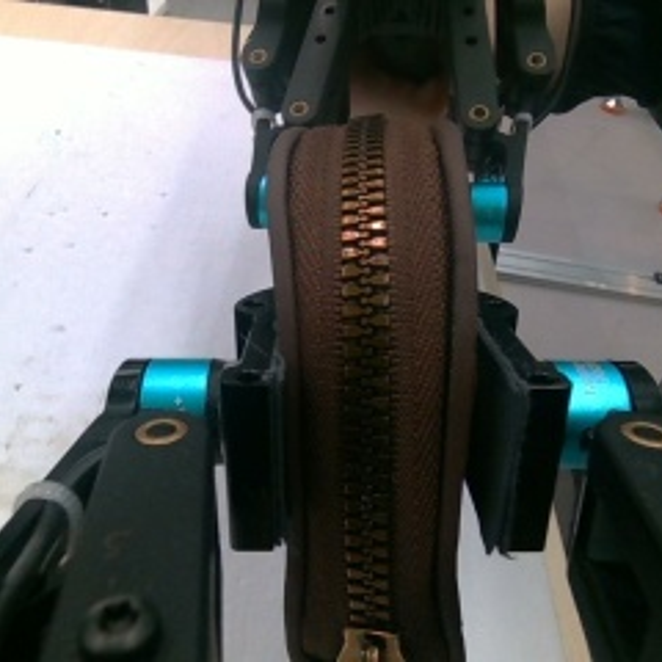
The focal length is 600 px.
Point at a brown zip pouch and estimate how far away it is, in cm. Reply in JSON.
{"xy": [370, 235], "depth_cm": 8.0}
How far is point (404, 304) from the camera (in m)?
0.079
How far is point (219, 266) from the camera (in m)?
0.290
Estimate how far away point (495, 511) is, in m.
0.083
